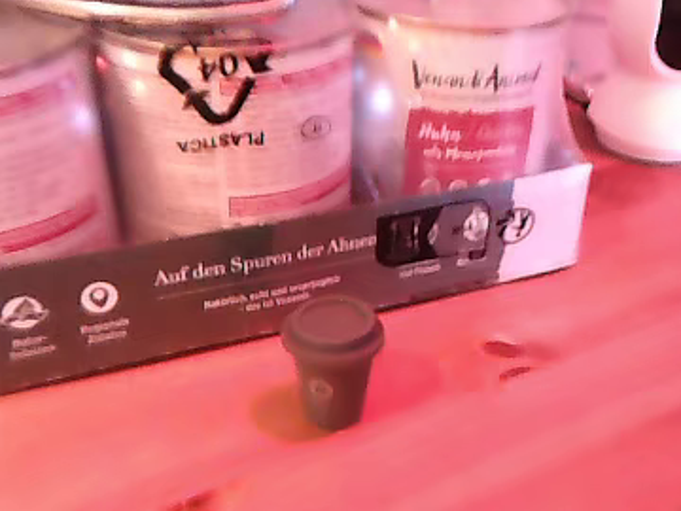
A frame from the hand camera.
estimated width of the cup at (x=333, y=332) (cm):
3
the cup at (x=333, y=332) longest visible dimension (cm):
5
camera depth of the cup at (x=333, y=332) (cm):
29
